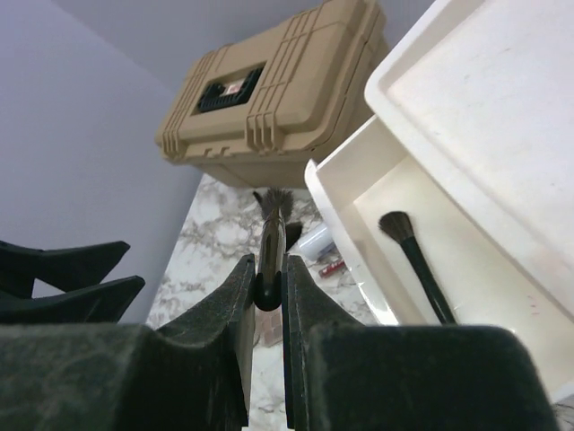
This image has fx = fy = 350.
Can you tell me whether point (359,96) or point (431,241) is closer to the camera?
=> point (431,241)
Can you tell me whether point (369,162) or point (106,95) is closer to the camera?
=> point (369,162)
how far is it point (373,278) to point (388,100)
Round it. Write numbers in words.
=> fourteen centimetres
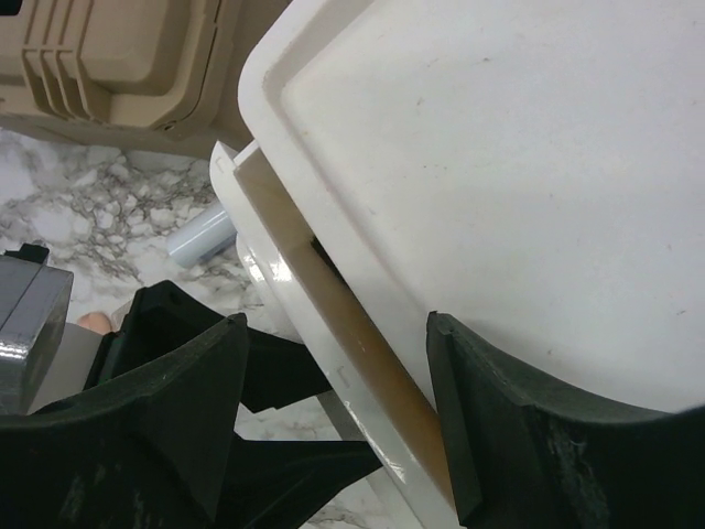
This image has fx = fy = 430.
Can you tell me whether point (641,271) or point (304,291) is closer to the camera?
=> point (641,271)
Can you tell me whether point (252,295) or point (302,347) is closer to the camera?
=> point (302,347)
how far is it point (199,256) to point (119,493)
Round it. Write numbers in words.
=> forty-two centimetres
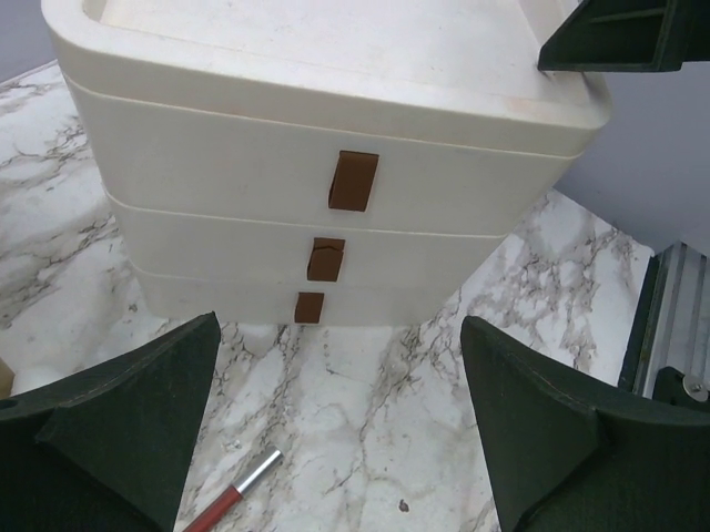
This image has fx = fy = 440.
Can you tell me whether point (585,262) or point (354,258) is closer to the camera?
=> point (354,258)
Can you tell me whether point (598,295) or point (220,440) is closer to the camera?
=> point (220,440)
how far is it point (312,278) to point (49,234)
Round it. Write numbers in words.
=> twenty-five centimetres
